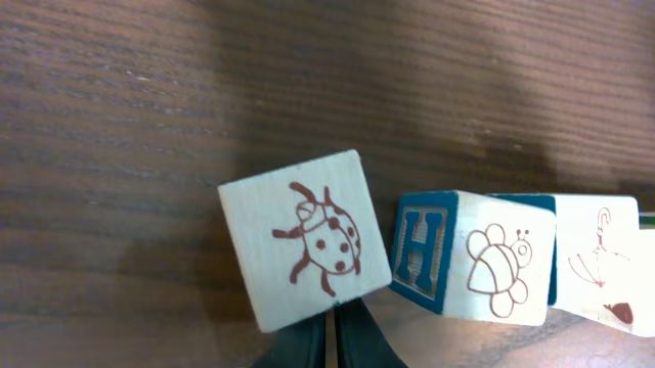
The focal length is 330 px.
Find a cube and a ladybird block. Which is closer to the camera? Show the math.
Cube: pixel (597, 218), depth ≈ 8.9 cm
Ladybird block: pixel (299, 209), depth ≈ 6.8 cm
Depths: 6.8 < 8.9
Closer: ladybird block
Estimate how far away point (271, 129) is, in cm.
9.6
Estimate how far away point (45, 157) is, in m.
0.081
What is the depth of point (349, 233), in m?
0.070
